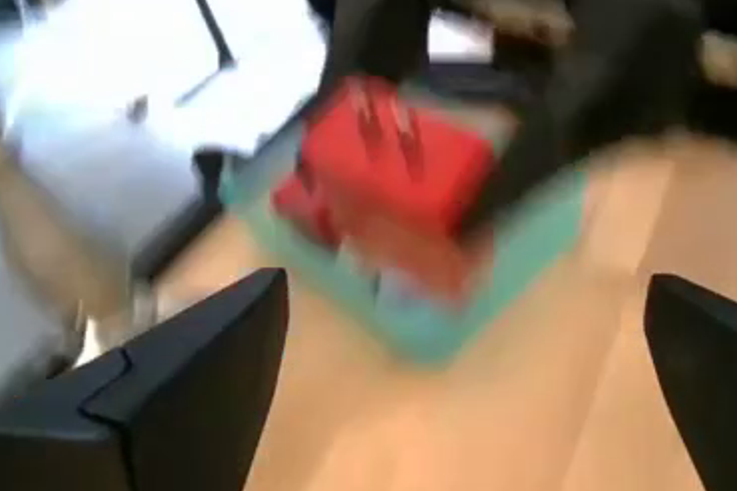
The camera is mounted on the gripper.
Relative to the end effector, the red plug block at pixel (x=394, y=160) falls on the left.
